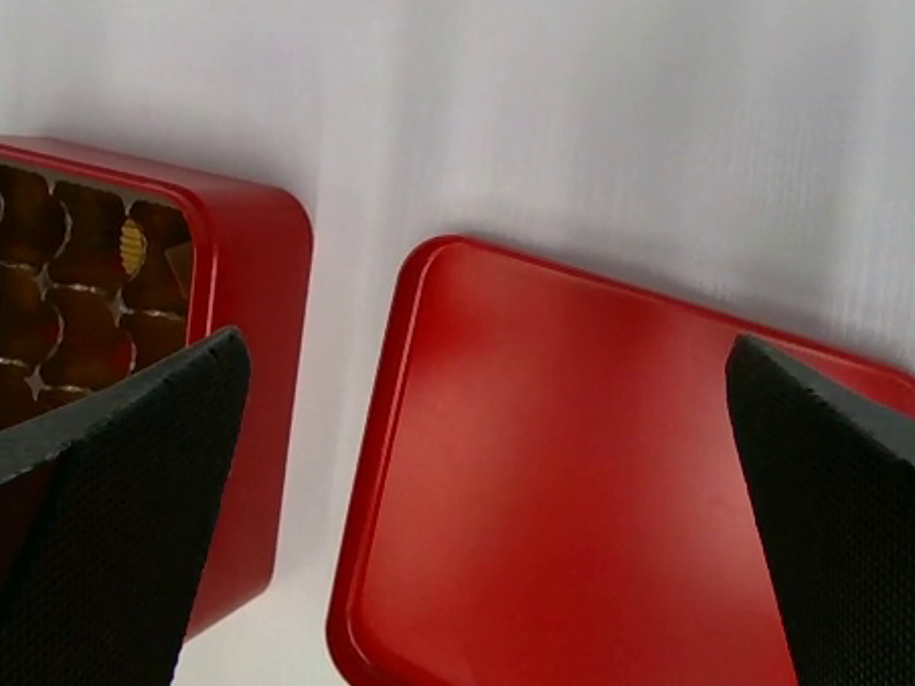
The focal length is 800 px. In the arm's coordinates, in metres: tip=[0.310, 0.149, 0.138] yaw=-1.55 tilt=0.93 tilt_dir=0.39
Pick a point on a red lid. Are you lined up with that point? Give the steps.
Red lid: at (551, 569)
Spot straight below the gripper: (652, 302)
Error right in the picture ≈ -0.037 m
Error up in the picture ≈ -0.097 m
Picture right, in the arm's axes = (cos(yaw), sin(yaw)) = (cos(-1.55), sin(-1.55)) = (0.021, -1.000)
Picture up, in the arm's axes = (-sin(yaw), cos(yaw)) = (1.000, 0.021)
Move = error right * picture right + error up * picture up = -0.037 * (0.021, -1.000) + (-0.097) * (1.000, 0.021) = (-0.098, 0.035) m
Target = tip + move = (0.310, 0.149) + (-0.098, 0.035) = (0.212, 0.184) m
Distance to move = sqrt((-0.098)^2 + 0.035^2) = 0.104 m
Lined up (within 0.02 m)? 0.104 >= 0.02, so no
